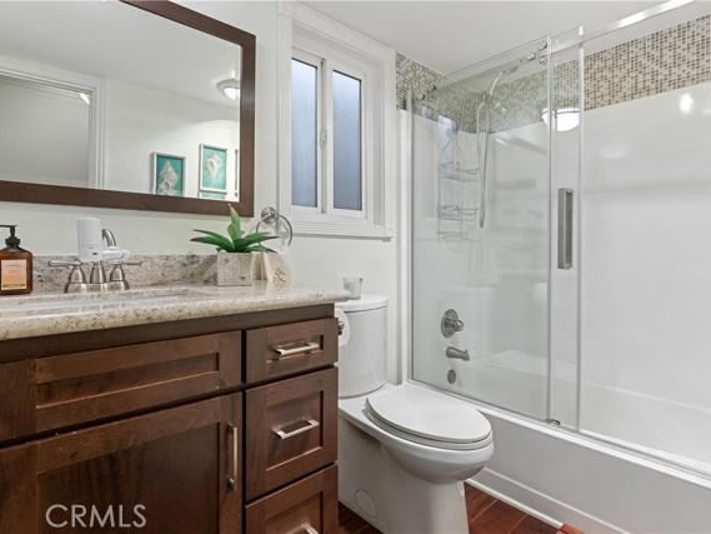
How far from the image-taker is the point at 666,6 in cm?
157

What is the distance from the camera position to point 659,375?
2029 millimetres

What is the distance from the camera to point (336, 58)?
2.02m

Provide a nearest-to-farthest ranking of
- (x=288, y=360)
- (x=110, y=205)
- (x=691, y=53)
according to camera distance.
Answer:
(x=288, y=360) → (x=110, y=205) → (x=691, y=53)

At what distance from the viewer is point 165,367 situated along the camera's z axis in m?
0.78

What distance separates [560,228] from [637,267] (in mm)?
621

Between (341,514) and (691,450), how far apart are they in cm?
160

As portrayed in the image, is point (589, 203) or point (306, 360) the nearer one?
point (306, 360)

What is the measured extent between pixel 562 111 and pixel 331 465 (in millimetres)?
1749

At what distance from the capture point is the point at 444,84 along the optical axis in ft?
7.23

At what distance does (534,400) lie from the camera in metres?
1.81

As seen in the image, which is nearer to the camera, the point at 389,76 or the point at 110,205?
the point at 110,205

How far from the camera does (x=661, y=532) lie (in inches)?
53.7

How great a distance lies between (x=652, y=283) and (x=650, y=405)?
607mm

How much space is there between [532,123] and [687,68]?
2.61 ft

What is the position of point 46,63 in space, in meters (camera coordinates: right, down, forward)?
(-0.91, -0.60, 1.16)

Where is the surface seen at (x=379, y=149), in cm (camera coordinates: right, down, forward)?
(12, -63, 214)

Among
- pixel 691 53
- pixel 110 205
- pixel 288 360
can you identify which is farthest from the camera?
pixel 691 53

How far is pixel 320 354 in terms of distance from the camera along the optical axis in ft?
3.44

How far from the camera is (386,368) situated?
2.03m

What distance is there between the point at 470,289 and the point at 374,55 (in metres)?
1.33

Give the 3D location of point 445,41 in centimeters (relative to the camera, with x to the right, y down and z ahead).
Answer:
(47, -118, 212)

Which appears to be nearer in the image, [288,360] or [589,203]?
[288,360]
